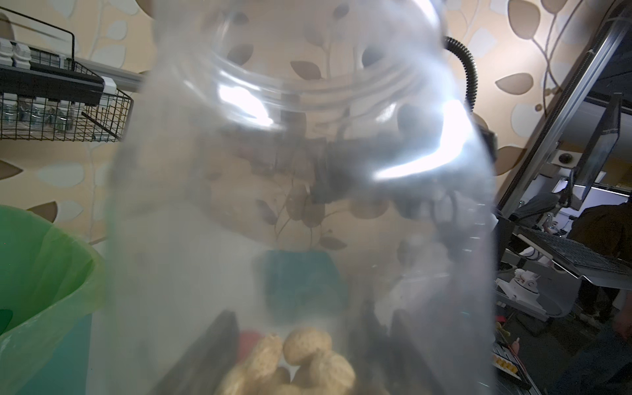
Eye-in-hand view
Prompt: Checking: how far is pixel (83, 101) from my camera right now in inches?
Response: 13.7 in.

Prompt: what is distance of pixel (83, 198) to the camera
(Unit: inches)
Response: 21.6 in.

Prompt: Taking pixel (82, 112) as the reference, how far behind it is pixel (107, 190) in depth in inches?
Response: 8.8 in.

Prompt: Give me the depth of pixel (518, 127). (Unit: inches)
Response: 22.9 in.

